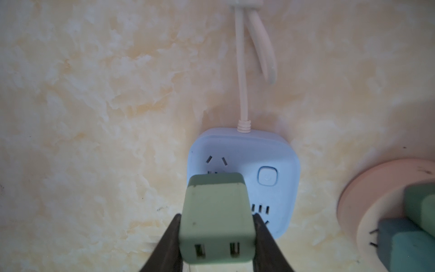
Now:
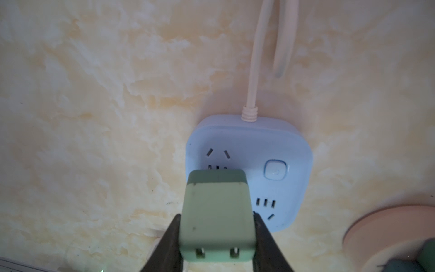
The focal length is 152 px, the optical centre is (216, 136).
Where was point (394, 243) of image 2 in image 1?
[375, 200]
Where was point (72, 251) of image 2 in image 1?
out of view
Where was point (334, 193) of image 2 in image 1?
[309, 165]
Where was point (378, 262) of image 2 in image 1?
[369, 227]
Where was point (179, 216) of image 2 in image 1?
on the gripper
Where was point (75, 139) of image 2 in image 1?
[72, 160]
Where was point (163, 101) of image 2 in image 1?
[138, 109]
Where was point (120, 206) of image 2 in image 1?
[116, 222]
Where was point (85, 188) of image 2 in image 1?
[84, 208]
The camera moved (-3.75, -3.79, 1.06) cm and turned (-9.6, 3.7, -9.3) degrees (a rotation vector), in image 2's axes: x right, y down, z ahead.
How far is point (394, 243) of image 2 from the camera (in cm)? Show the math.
Same point in image 1: (375, 200)
Lens distortion: small, but non-square pixels can throw off triangulation
Depth by eye ~ 12.7 cm
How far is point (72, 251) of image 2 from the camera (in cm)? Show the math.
Same point in image 1: out of view, so can't triangulate
Depth by eye ~ 28.2 cm
